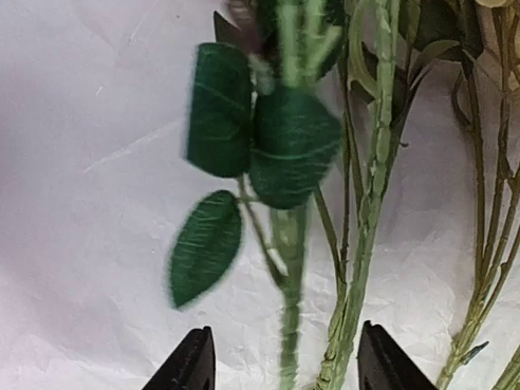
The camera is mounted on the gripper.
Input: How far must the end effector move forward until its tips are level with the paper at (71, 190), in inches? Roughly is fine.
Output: 3 in
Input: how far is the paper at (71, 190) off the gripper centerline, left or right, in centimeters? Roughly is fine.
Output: left by 10 cm
